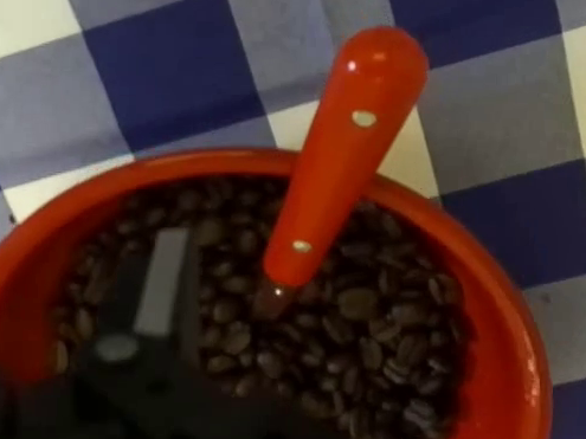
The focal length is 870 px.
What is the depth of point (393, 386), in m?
0.273
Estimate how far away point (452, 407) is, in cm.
27.1
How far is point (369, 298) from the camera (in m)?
0.259
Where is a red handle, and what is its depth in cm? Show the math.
Pixel: (345, 156)
Edge pixels: (300, 154), (367, 186)
Size in pixels = sqrt((367 - 300)^2 + (186 - 154)^2) = 74 px
True size: about 1.6 cm
Depth = focal length * true size / size in pixels = 870 * 1.6 / 74 = 18.8 cm
